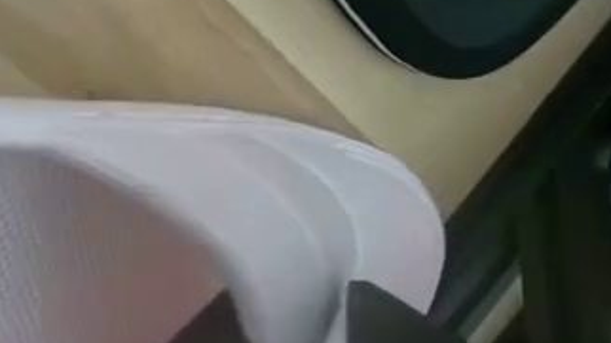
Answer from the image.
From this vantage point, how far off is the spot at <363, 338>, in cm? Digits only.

9.4

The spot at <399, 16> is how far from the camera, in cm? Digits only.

17.8

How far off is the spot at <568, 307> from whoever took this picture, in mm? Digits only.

179

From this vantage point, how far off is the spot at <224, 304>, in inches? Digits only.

3.6

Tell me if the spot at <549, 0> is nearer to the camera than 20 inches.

Yes.

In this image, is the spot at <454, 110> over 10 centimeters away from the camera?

Yes.

